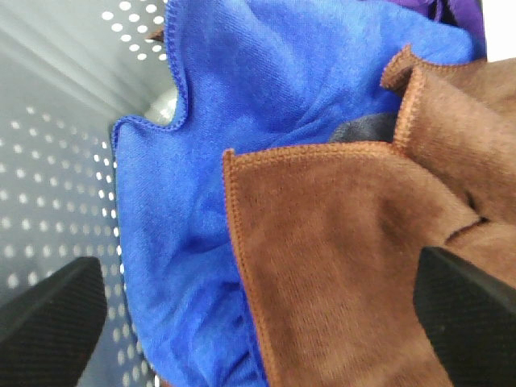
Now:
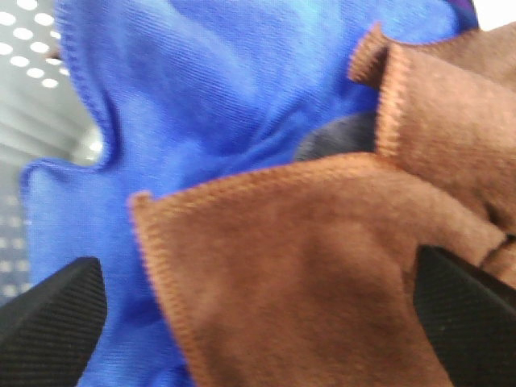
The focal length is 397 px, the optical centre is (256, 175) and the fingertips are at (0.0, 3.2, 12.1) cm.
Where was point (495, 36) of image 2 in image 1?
[496, 68]
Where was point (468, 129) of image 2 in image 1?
[458, 135]
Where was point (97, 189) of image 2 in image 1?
[167, 146]
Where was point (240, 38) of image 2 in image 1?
[299, 41]
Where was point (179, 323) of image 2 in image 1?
[238, 244]
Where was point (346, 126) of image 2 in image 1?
[372, 122]
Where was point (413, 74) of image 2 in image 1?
[426, 92]
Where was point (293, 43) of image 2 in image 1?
[339, 50]
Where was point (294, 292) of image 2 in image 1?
[318, 237]
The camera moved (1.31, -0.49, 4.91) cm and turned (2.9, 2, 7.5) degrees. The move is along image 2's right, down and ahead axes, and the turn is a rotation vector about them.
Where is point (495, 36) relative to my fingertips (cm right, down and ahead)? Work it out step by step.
Match in image 1: (496, 68)
Lens distortion: small
Corrected for the turn = (496, 68) rotated by (-2.9, -2, -7.5) degrees = (460, 63)
Shift in x = 460 − 495 = -35 px
Pixels from centre = 460 − 256 = 204 px
Depth = (focal length × move right − pixels from centre × move ahead) / shift = (397 × 1.31 − 204 × 4.91) / (-35) = (520.07 − 1001.64) / (-35) = -481.57 / (-35) = 13.8 cm
Right of the camera ≈ 8.2 cm
Down from the camera ≈ -4.7 cm
Offset = (right, down, depth) − fingertips = (8.2, -4.7, 13.8) − (0.0, 3.2, 12.1) = (8.2, -7.9, 1.7) cm
Between the fingers? no
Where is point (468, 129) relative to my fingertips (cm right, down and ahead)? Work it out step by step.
Match in image 1: (458, 135)
Lens distortion: small
Corrected for the turn = (458, 135) rotated by (-2.9, -2, -7.5) degrees = (434, 131)
Shift in x = 434 − 468 = -34 px
Pixels from centre = 434 − 256 = 178 px
Depth = (focal length × move right − pixels from centre × move ahead) / shift = (397 × 1.31 − 178 × 4.91) / (-34) = (520.07 − 873.98) / (-34) = -353.91 / (-34) = 10.4 cm
Right of the camera = (x − centre x) × depth / focal length = (468 − 256) × 10.4 / 397 = 5.6 cm
Down from the camera = (y − centre y) × depth / focal length = (129 − 175) × 10.4 / 397 = -1.2 cm
Offset = (right, down, depth) − fingertips = (5.6, -1.2, 10.4) − (0.0, 3.2, 12.1) = (5.6, -4.4, -1.7) cm
Between the fingers? no
